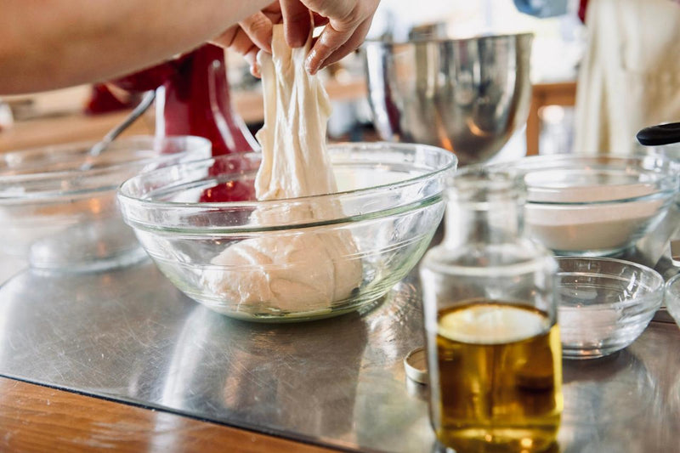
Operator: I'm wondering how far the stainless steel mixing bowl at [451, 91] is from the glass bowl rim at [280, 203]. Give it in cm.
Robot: 54.2
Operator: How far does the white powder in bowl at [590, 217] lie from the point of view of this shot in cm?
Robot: 102.5
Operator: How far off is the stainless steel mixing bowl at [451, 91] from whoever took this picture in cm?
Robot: 137.9
